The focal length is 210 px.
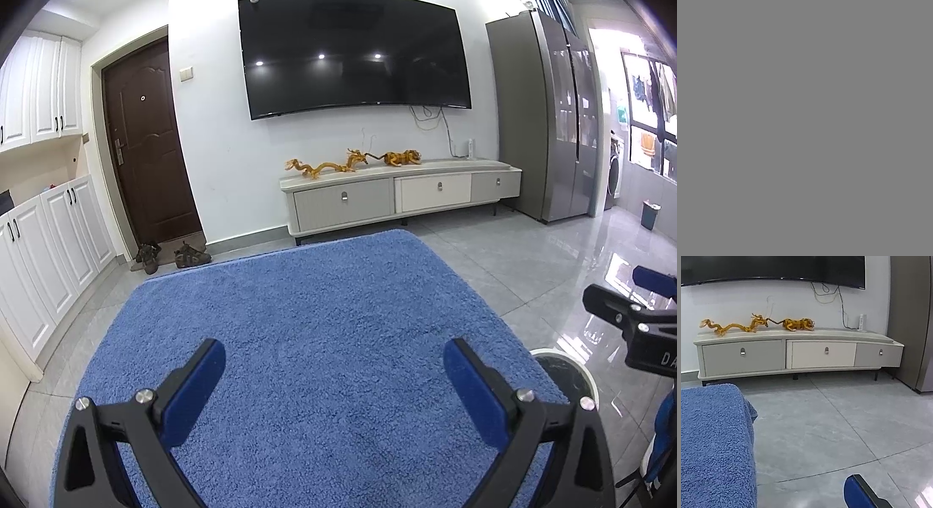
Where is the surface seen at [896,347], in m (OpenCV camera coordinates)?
(0.864, -0.342, 1.838)

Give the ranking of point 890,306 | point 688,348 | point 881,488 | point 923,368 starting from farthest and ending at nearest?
point 890,306 → point 923,368 → point 688,348 → point 881,488

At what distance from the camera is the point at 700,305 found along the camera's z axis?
1.37 meters

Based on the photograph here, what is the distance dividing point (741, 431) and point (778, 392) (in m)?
1.15

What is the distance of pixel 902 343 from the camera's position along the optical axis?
1898mm

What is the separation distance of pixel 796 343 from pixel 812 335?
141 mm

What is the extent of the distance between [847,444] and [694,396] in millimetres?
827

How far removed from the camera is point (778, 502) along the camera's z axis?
0.66 metres

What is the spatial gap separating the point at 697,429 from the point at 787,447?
27.22 inches

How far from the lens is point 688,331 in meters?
1.41

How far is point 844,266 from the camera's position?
1.59 metres

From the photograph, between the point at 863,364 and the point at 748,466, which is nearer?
the point at 748,466

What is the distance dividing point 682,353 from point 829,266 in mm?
1413

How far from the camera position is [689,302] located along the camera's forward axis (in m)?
1.32

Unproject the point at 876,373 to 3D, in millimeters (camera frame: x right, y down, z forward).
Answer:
(667, -93, 1914)

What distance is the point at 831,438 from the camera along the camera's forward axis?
106.9cm

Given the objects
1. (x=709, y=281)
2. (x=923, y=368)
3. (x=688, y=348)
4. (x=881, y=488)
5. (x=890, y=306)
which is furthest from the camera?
(x=890, y=306)

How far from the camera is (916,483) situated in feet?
2.65

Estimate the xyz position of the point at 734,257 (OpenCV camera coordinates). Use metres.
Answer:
(-0.457, -0.943, 1.264)

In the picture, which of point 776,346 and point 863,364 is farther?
point 863,364

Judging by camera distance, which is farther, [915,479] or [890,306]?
[890,306]

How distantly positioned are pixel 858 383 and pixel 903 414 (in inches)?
21.10

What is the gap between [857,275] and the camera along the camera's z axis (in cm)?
165.7
